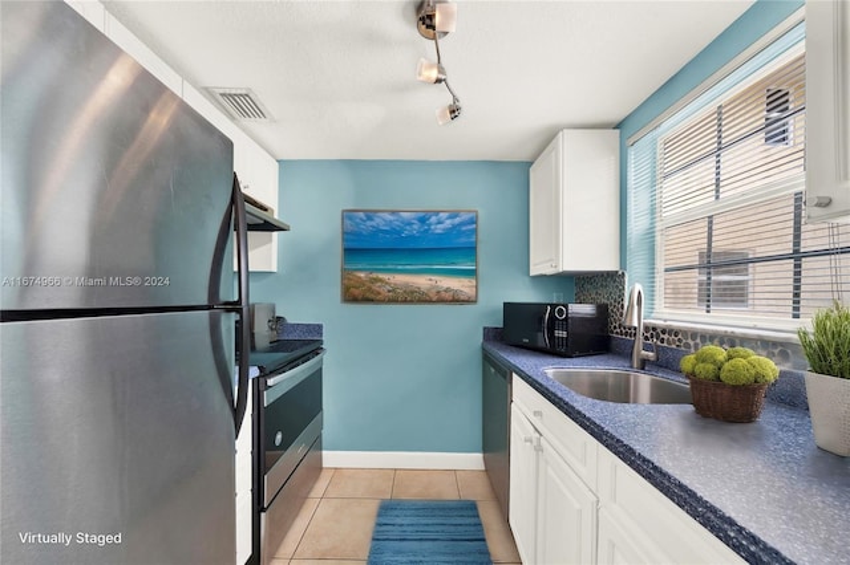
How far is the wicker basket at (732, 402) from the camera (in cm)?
94.3
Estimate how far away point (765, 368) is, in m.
0.924
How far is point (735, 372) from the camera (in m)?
0.930
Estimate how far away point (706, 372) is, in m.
0.981
